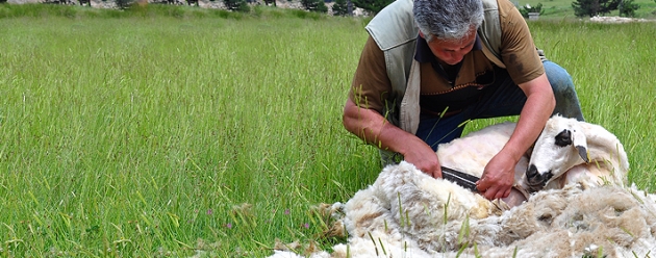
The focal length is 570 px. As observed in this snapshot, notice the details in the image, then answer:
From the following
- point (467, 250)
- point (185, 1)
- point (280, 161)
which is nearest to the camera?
point (467, 250)

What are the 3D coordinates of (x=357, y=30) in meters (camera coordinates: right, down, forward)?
(0.63, -2.10, 12.21)

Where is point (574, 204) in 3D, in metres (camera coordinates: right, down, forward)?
(1.05, 0.32, 2.43)

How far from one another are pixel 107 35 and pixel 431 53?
9987 mm

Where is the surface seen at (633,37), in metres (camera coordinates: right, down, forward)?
(4.66, -1.39, 8.73)

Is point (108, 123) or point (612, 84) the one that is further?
point (612, 84)

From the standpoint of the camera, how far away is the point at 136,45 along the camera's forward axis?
943 centimetres

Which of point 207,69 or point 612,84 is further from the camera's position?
point 207,69

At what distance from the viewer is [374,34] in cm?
294

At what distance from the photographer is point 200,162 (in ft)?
11.5

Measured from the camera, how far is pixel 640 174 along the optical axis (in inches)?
126

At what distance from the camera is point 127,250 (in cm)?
258

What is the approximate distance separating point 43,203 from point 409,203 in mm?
1794

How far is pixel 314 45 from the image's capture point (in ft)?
28.5

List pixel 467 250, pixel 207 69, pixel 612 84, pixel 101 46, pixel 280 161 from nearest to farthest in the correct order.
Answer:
1. pixel 467 250
2. pixel 280 161
3. pixel 612 84
4. pixel 207 69
5. pixel 101 46

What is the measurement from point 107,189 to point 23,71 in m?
3.95

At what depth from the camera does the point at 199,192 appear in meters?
2.96

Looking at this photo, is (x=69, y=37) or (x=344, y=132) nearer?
(x=344, y=132)

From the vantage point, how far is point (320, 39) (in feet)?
31.6

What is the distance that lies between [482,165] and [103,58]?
19.7 feet

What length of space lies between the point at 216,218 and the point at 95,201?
58 cm

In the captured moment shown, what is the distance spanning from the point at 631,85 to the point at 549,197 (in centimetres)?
305

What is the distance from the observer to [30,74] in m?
5.89
